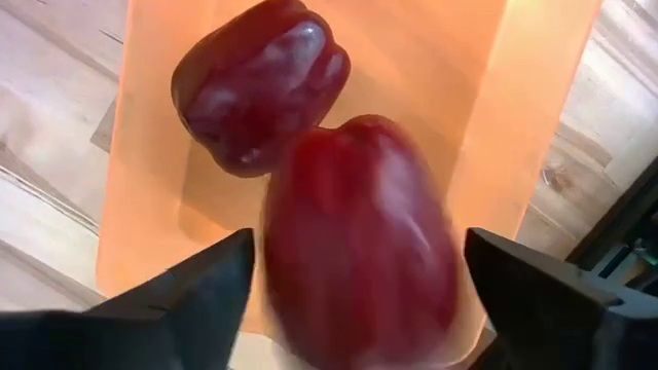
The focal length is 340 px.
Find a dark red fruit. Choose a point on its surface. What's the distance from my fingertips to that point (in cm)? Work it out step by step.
Where the fingertips would meet: pixel (368, 243), depth ≈ 10.9 cm
Dark red fruit: pixel (261, 83), depth ≈ 14.7 cm
Forward = object depth − fingertip depth = 14.7 − 10.9 = 3.8 cm
Right of the fingertips ≈ -4.3 cm
Down from the fingertips ≈ -6.4 cm
Total distance = √(forward² + right² + down²) = √(3.8² + (-4.3)² + (-6.4)²) = 8.6 cm
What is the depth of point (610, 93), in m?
0.213
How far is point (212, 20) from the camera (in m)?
0.192
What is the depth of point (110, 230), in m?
0.215
